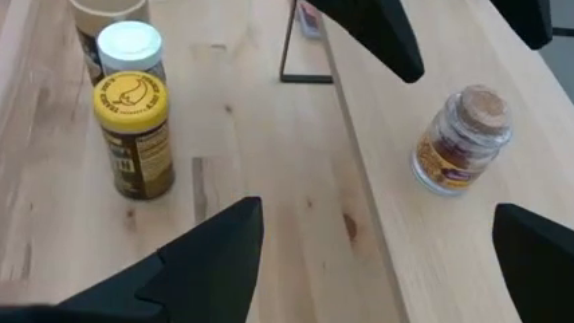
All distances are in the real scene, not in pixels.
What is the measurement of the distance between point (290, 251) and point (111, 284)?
317 millimetres

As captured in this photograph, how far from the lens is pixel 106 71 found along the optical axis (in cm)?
34.7

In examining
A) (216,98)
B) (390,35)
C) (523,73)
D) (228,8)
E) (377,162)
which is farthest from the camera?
(228,8)

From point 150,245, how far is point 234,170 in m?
0.10

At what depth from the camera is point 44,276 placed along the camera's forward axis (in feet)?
1.12

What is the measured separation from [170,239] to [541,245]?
1.073 feet

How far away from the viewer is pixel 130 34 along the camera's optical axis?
345 millimetres

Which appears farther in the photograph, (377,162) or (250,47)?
(250,47)

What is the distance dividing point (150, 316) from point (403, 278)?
0.601 feet

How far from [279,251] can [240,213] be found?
0.941ft

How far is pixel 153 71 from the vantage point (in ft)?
1.15

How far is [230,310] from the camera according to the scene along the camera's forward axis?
0.284 ft

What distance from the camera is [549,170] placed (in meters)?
0.28

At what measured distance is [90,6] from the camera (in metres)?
0.36

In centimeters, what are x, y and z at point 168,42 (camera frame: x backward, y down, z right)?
(-50.2, -13.4, -13.1)

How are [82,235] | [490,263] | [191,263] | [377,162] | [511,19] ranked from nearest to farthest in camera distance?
[191,263] → [511,19] → [490,263] → [377,162] → [82,235]

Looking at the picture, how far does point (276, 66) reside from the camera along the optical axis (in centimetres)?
50.6

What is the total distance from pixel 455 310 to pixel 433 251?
32 millimetres

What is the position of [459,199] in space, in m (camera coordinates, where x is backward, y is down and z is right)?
(-0.253, 0.023, 0.104)

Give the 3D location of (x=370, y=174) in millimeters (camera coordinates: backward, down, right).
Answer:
(-255, 8, 50)

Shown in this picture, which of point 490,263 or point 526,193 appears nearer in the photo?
point 490,263

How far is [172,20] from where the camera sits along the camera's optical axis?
0.52 meters

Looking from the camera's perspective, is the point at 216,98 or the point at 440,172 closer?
the point at 440,172
